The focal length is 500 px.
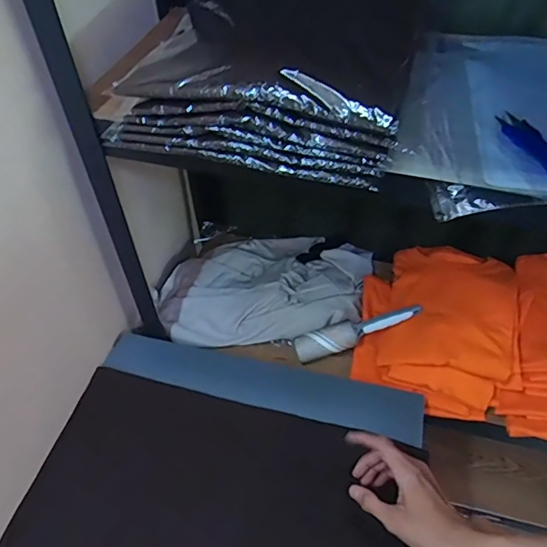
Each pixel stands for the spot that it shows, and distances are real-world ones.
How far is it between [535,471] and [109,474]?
0.883 metres

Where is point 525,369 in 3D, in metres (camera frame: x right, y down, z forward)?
(0.398, 0.152, 0.787)

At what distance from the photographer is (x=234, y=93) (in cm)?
42.6

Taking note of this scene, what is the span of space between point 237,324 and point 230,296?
0.055 meters

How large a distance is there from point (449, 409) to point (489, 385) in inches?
2.86

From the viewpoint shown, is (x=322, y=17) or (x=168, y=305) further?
(x=168, y=305)

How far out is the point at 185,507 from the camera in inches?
31.77

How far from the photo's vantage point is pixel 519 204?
16.77 inches

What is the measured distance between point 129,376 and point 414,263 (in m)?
0.533

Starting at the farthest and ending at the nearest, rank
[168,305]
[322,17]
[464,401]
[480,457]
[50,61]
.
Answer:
[480,457] → [168,305] → [464,401] → [322,17] → [50,61]

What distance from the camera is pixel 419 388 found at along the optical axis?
31.40 inches

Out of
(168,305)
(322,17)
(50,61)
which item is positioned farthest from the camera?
(168,305)

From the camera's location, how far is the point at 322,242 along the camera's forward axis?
1049 mm

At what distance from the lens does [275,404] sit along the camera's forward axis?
76.5cm

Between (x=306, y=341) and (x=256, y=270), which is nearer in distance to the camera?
(x=306, y=341)

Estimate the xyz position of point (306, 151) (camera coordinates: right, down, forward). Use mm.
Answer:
(30, -111, 457)

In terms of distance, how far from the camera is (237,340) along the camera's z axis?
2.946 ft

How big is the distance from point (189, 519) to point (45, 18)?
2.338 ft

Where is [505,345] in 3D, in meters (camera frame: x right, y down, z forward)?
(0.366, 0.113, 0.786)

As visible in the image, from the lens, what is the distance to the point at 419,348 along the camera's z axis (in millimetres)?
804

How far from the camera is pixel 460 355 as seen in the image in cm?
76.1

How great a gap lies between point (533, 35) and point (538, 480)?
906 mm

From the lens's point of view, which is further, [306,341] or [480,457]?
[480,457]
